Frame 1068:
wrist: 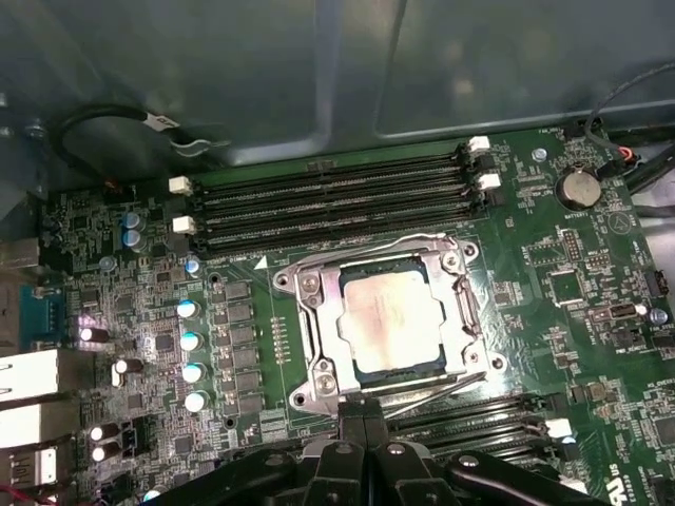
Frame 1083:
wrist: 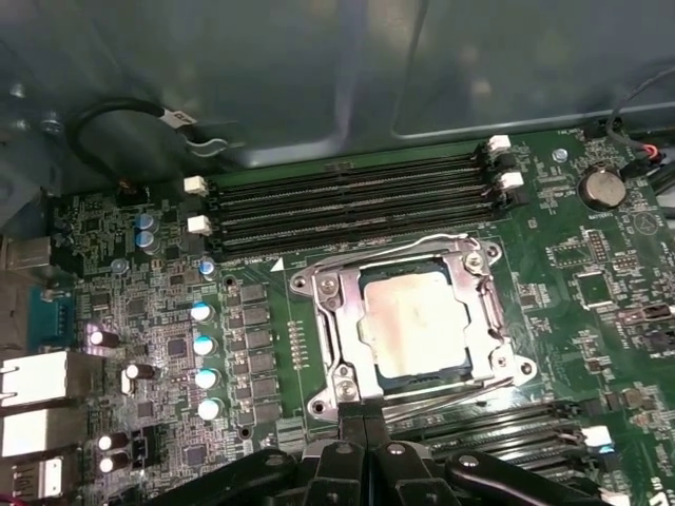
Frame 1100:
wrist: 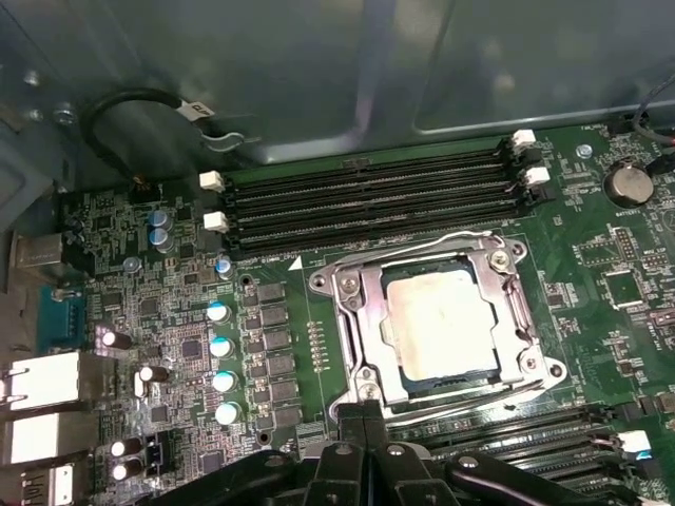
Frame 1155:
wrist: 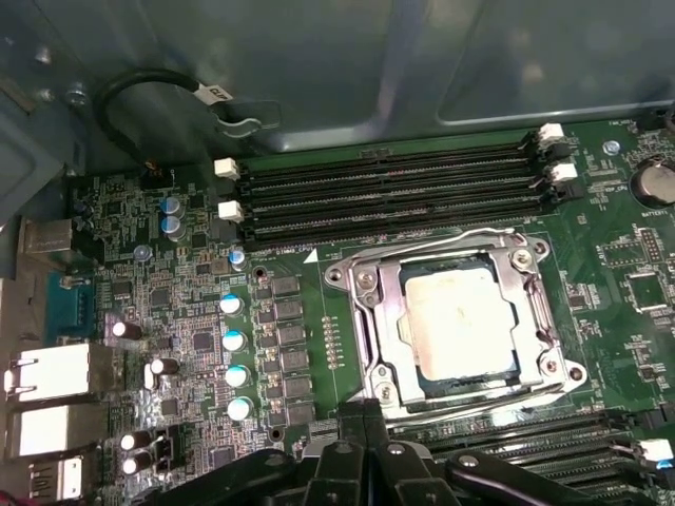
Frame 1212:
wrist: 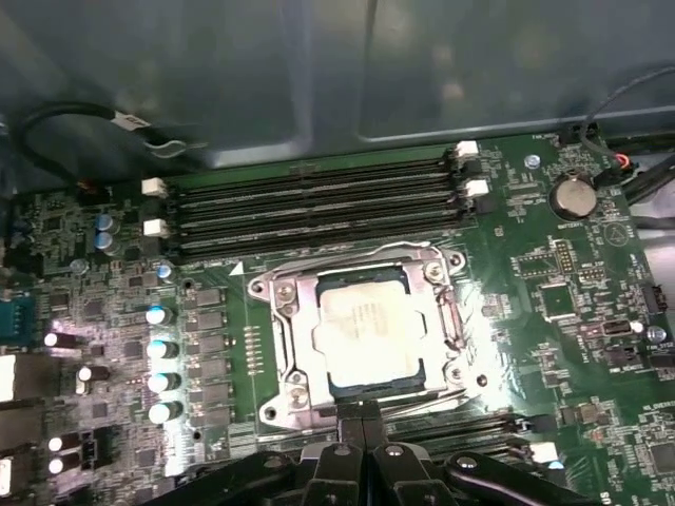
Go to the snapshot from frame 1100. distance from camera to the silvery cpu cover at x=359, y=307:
7.2 inches
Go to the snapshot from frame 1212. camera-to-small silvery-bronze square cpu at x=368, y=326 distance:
7.2 inches
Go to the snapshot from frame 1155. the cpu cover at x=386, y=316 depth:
6.8 inches
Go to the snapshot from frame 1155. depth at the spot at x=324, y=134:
7.7 inches
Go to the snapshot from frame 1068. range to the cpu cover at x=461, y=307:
7.8 inches
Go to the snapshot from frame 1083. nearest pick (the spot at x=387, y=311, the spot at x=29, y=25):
the spot at x=29, y=25
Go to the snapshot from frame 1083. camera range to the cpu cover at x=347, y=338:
7.2 inches
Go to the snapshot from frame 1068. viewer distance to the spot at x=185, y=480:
7.1 inches
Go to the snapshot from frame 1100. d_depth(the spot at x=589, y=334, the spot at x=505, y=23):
1.4 inches
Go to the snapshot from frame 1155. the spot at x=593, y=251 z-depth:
7.5 inches
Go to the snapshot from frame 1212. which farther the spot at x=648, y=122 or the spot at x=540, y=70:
the spot at x=648, y=122
